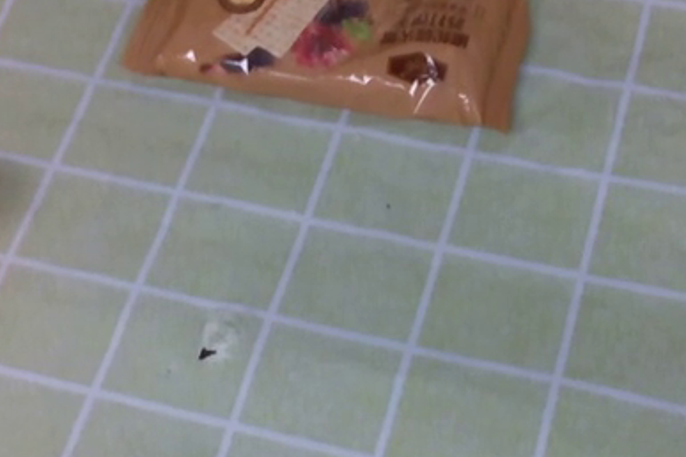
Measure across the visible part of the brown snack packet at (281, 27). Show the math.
Real size ≈ 14.0 cm
Endpoints: (143, 10), (521, 57)
Size in the image = √((521 − 143)² + (57 − 10)²) = 381 px
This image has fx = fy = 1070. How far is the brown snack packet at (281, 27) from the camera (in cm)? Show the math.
Distance from the camera = focal length × real size ÷ size in the image = 1070 × 14.0 ÷ 381 = 39.3 cm
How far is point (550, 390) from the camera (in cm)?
33.8
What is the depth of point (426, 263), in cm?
36.0
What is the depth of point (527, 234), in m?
0.36
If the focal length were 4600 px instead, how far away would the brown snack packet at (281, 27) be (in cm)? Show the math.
Distance from the camera = focal length × real size ÷ size in the image = 4600 × 14.0 ÷ 381 = 169.0 cm
